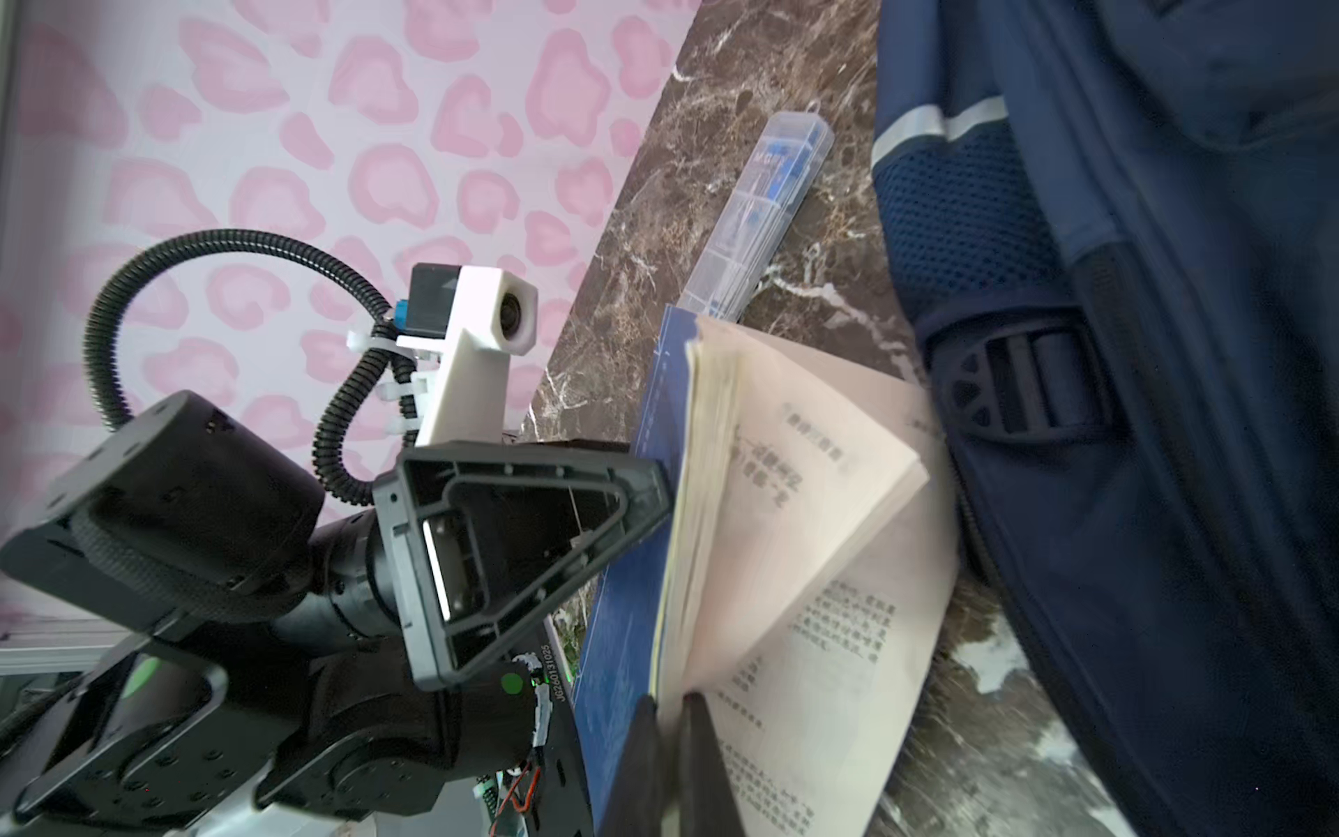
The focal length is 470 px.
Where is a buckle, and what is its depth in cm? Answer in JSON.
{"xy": [1025, 388], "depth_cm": 12.7}
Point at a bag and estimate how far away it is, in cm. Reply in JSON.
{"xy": [1113, 219], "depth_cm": 11.4}
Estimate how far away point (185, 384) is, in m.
0.440
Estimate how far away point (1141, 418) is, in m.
0.110
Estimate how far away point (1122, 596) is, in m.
0.112
